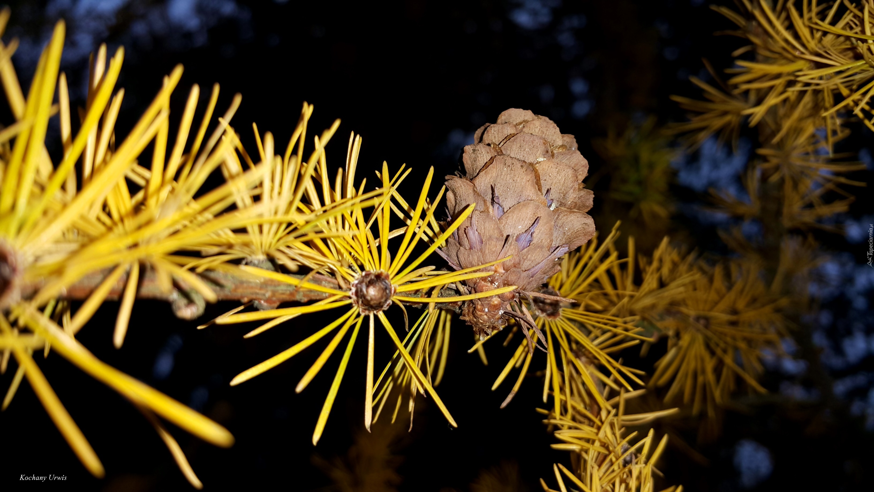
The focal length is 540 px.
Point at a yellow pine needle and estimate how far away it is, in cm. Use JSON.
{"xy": [125, 381], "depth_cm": 5.6}
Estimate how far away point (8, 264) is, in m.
0.07
